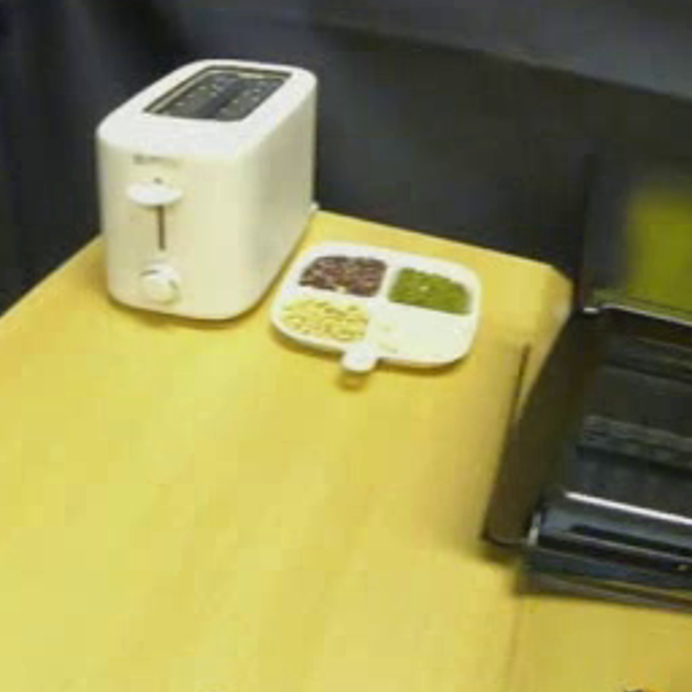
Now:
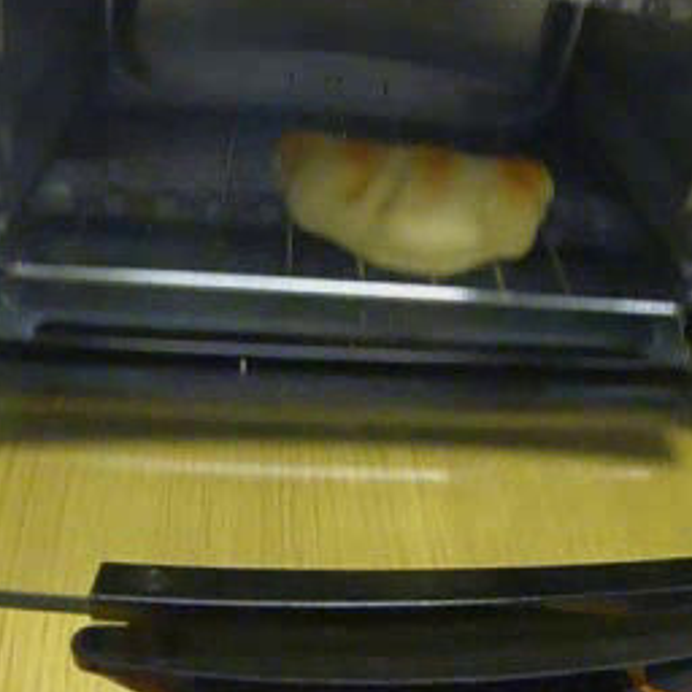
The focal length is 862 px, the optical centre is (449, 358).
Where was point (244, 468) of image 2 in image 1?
[673, 627]
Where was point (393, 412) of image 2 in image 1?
out of view
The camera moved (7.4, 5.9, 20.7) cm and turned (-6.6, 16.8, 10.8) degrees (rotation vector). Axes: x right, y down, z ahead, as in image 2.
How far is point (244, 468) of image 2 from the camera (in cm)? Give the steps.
In image 1: (673, 627)
Lens distortion: too large to triangulate
Estimated depth ≈ 25.6 cm
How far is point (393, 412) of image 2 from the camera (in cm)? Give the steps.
In image 1: out of view, so can't triangulate
Estimated depth ≈ 28.1 cm
